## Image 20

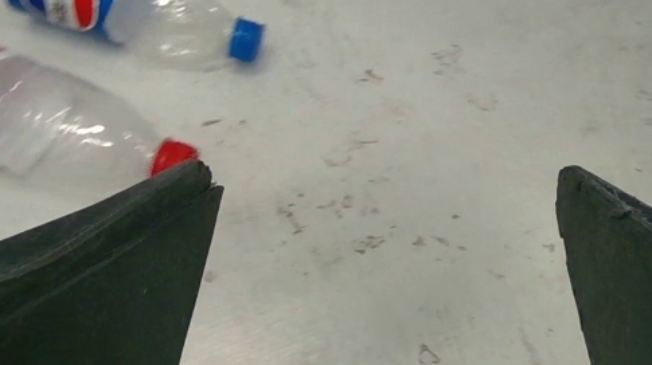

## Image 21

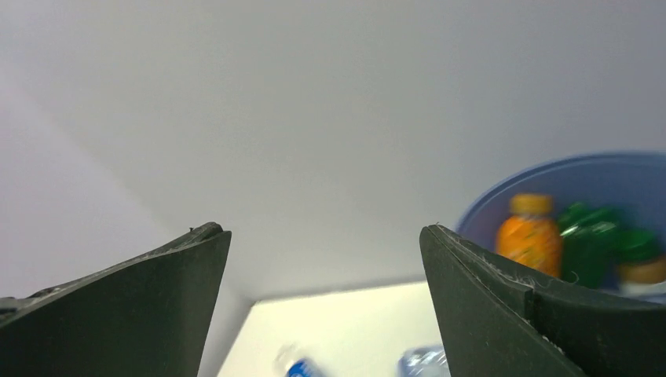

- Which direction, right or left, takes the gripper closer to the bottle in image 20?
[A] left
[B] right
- [A]
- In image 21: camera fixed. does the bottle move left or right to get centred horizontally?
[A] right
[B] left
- [B]
